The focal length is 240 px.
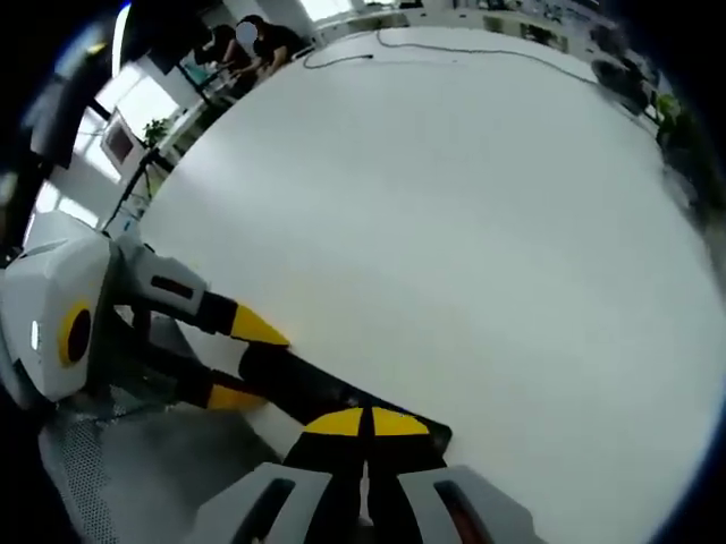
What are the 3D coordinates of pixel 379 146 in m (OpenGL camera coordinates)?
(0.015, 0.146, -0.207)

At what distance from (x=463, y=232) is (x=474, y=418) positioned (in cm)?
12.1

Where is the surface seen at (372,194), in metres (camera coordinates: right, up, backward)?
(0.007, 0.082, -0.188)

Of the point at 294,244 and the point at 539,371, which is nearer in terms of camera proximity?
the point at 539,371

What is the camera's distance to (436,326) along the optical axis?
0.140 meters

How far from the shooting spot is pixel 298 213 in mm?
207

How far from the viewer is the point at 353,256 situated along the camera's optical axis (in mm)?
173

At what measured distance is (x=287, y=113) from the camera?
314 mm

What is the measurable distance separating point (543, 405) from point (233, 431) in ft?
0.731

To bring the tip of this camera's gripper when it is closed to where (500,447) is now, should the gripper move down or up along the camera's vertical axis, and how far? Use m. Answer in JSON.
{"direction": "down", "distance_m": 0.035}

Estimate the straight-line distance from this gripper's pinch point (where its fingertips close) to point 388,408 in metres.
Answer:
0.013

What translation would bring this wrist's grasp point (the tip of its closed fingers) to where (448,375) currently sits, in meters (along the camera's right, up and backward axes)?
(0.038, 0.007, 0.000)

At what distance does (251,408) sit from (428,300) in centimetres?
15.6

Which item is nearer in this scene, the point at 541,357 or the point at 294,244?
the point at 541,357

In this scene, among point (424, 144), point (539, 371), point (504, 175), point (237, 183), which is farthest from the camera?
point (237, 183)

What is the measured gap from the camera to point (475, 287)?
0.139 meters

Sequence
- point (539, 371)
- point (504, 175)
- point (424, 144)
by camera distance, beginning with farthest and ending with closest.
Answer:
point (424, 144), point (504, 175), point (539, 371)

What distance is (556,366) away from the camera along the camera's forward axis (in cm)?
10.6

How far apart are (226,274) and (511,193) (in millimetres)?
268

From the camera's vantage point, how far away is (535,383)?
0.354ft

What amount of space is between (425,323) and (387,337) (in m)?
0.025

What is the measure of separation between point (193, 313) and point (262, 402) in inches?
3.40

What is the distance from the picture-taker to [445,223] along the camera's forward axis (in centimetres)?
15.9

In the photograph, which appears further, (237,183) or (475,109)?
(237,183)

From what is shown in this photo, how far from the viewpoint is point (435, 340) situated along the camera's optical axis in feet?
0.449

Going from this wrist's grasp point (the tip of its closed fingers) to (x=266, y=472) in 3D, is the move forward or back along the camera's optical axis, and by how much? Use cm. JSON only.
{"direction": "back", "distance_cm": 7.7}

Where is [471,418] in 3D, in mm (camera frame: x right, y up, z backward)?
(62, -73, -115)
